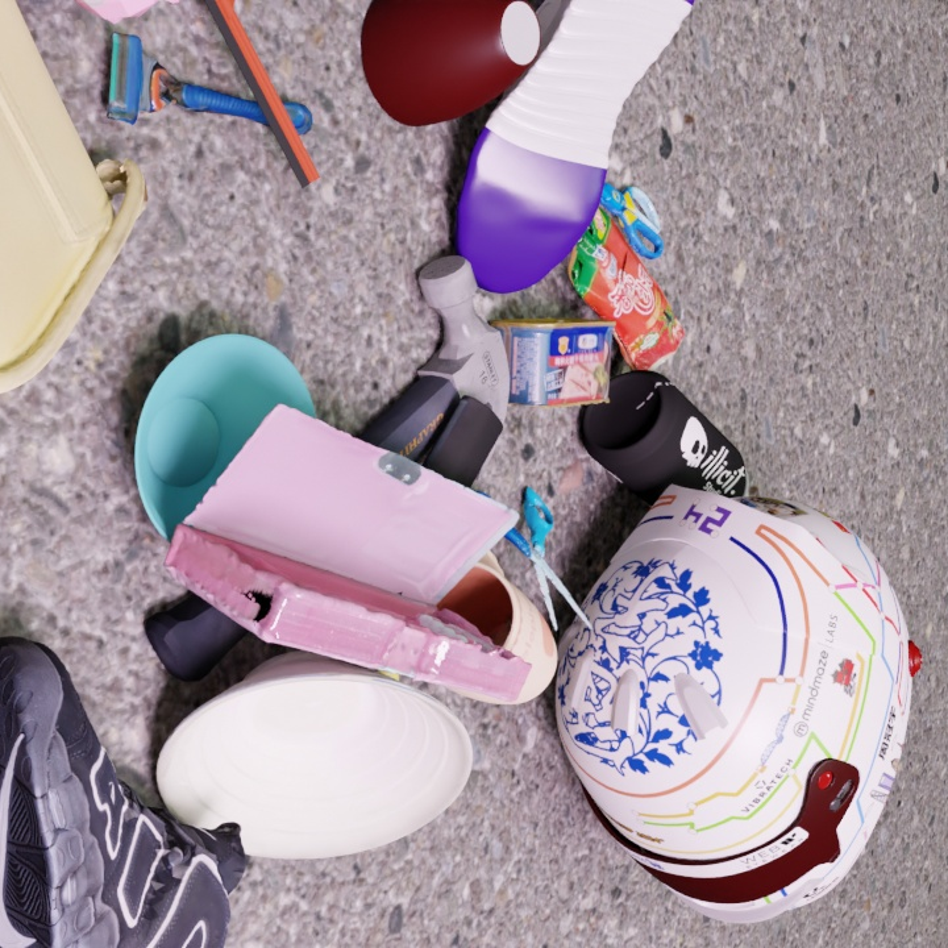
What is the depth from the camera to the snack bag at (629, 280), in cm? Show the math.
Edges: (583, 234), (664, 359)
Physical span parallel to the image plane ≈ 11.2 cm
Span in the image = √((664 - 583)² + (359 - 234)²) = 149 px
Focal length ≈ 1210 px
Depth = focal length · physical span / span in the image = 1210 · 11.2 / 149 = 91.0 cm
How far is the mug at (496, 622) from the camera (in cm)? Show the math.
Edges: (489, 552), (489, 703)
Physical span parallel to the image plane ≈ 10.2 cm
Span in the image = 703 - 552 = 151 px
Depth = focal length · physical span / span in the image = 1210 · 10.2 / 151 = 81.7 cm
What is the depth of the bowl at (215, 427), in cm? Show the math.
Edges: (140, 500), (296, 367)
Physical span parallel to the image plane ≈ 11.1 cm
Span in the image = √((296 - 140)² + (500 - 367)²) = 205 px
Depth = focal length · physical span / span in the image = 1210 · 11.1 / 205 = 65.5 cm
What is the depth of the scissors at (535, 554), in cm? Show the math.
Edges: (539, 494), (587, 628)
Physical span parallel to the image plane ≈ 9.9 cm
Span in the image = √((587 - 539)² + (628 - 494)²) = 142 px
Depth = focal length · physical span / span in the image = 1210 · 9.9 / 142 = 84.4 cm
